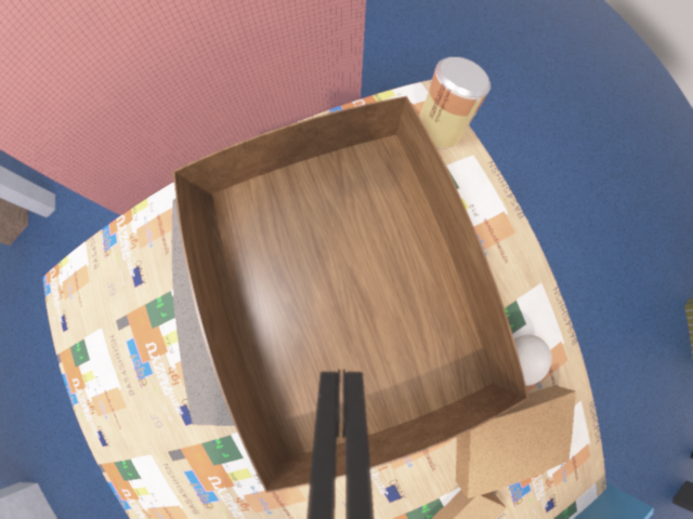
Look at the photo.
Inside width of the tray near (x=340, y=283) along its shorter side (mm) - 279 millimetres
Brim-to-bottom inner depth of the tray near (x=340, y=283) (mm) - 81 millimetres
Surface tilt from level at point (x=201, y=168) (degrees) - 90°
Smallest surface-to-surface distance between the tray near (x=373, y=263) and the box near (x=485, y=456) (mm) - 13 millimetres
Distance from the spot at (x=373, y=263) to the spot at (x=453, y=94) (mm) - 216 millimetres
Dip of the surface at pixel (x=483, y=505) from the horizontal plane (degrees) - 1°
